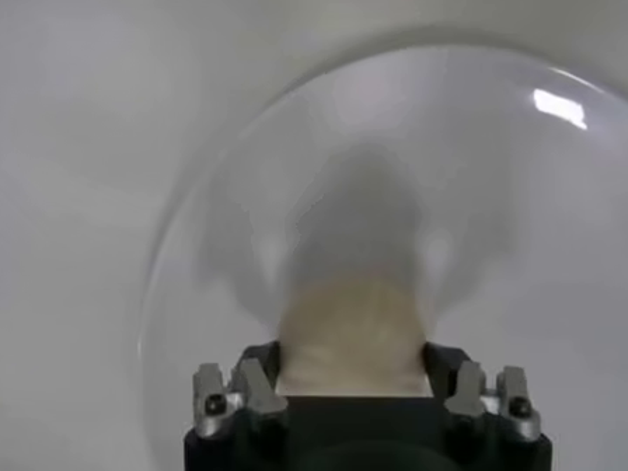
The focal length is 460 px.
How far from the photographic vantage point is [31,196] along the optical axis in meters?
0.251

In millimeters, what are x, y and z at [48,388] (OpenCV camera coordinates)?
(-143, 83, 249)

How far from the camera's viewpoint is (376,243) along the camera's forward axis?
24.5 cm

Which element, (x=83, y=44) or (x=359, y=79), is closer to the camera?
(x=359, y=79)

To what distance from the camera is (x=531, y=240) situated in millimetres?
248

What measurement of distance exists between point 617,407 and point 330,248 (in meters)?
0.184

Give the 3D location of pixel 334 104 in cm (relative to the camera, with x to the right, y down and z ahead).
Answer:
(1.0, -6.5, 22.8)

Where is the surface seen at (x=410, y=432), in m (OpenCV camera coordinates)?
(0.031, 0.063, 0.144)

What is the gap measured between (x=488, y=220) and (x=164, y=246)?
171mm

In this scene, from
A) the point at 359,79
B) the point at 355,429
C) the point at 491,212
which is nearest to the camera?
the point at 355,429

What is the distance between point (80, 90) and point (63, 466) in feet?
0.664

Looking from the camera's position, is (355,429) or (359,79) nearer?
(355,429)

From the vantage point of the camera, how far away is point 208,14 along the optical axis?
0.253 meters

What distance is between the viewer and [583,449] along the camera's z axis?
0.247 m

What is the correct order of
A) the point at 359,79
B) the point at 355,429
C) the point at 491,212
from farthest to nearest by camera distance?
1. the point at 491,212
2. the point at 359,79
3. the point at 355,429

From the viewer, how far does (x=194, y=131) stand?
25.2 centimetres

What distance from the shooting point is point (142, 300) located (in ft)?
0.821

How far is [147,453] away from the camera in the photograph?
9.66 inches

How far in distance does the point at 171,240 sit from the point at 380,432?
0.140 meters

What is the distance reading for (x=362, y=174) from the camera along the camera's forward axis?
0.788 feet

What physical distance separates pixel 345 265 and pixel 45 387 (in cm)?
17.4

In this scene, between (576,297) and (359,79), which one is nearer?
(359,79)

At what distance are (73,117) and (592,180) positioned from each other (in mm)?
282
